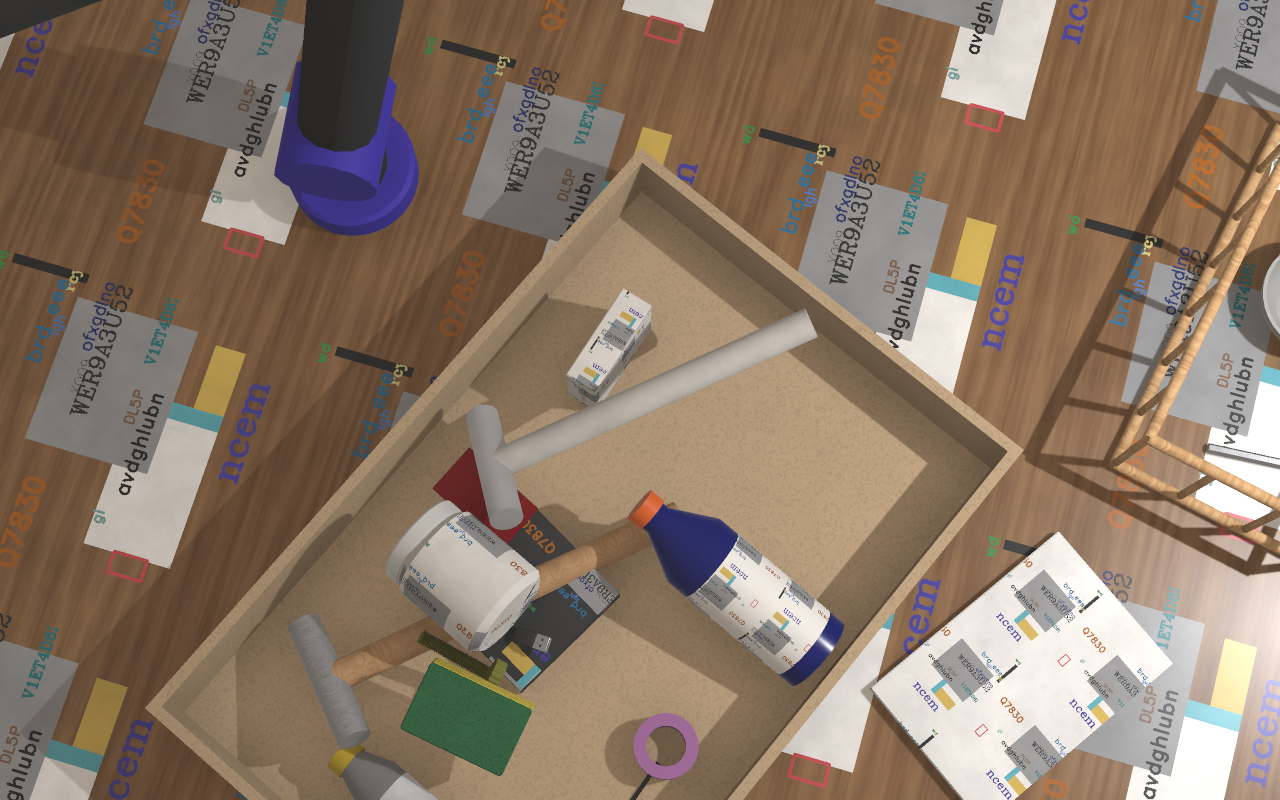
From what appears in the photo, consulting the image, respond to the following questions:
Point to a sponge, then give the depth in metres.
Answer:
(467,716), 1.411 metres

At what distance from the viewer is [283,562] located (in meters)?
1.45

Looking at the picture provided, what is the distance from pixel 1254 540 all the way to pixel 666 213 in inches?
22.23

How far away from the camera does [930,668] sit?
1.50m

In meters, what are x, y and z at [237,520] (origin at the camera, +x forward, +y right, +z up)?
(1.533, -0.336, -0.101)

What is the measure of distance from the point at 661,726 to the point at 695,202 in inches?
16.87

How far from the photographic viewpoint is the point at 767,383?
1.56 meters

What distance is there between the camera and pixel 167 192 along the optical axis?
5.242ft

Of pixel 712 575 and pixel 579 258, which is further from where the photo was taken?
pixel 579 258

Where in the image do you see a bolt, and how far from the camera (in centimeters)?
(464, 659), 145.6 centimeters

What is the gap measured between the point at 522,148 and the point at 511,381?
211 mm

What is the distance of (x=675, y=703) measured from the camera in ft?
4.91

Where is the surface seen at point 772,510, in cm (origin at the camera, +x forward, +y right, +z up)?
(153.3, 11.1, -9.2)

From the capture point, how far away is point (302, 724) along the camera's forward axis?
1.49 meters

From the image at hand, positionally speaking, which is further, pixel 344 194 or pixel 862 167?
pixel 862 167

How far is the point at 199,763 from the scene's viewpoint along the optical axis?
1.49 m

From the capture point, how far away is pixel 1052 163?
5.268 feet

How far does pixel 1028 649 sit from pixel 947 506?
0.13 m
